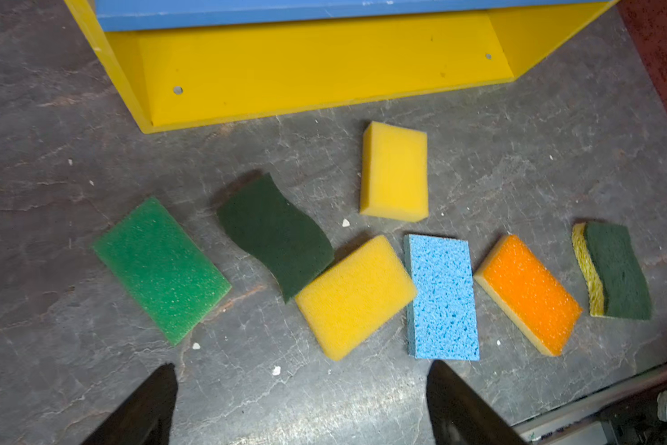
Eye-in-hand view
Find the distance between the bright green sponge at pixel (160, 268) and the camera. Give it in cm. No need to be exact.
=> 28cm.
